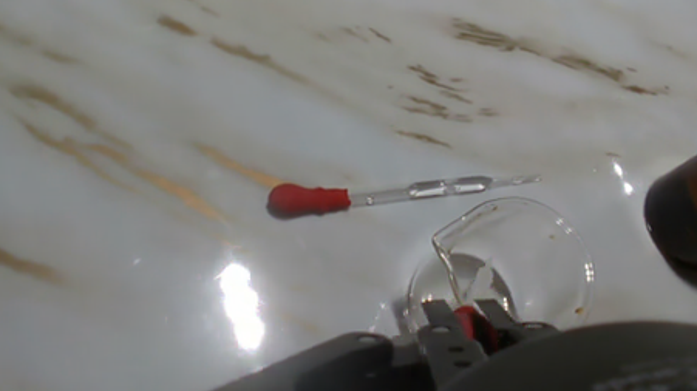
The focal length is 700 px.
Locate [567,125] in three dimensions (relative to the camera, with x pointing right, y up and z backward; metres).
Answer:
(0.119, 0.038, -0.380)

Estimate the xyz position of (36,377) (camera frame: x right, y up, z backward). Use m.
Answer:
(-0.127, -0.074, -0.288)

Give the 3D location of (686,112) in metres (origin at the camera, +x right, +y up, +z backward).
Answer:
(0.193, 0.048, -0.399)

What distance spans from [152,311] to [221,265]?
0.117 feet

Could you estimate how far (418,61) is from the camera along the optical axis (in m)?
0.376

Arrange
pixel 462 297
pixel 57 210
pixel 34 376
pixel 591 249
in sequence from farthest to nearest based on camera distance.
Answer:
1. pixel 591 249
2. pixel 462 297
3. pixel 57 210
4. pixel 34 376

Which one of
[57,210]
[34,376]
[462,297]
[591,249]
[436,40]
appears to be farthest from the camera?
[436,40]

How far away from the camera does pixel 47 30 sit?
1.114 ft

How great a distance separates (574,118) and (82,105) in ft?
0.837

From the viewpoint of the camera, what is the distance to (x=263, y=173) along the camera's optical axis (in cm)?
33.6

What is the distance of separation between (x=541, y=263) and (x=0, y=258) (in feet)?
0.815

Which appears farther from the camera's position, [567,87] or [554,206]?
[567,87]

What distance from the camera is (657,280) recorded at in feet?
1.178

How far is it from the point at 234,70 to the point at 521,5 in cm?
17.3

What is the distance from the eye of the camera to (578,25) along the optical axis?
40.5 centimetres

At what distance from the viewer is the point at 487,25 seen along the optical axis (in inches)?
15.46

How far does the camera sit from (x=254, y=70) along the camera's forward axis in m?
0.354

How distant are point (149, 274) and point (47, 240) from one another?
46 millimetres

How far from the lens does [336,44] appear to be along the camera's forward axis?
1.211ft

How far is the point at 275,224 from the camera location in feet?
1.078

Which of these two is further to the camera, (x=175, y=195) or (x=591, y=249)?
(x=591, y=249)

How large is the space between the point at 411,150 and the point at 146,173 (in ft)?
0.430

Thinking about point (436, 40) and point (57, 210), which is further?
point (436, 40)
